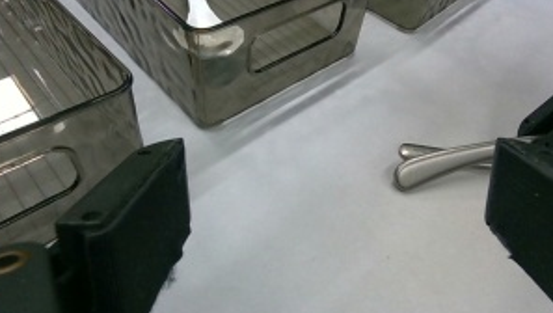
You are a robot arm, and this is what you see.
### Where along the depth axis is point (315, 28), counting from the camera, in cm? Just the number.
33.8

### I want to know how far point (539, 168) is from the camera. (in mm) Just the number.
77

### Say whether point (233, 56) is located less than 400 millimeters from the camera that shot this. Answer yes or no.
yes

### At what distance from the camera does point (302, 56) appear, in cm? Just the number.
27.4

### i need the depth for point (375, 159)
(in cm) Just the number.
25.9

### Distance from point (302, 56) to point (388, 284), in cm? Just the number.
15.5

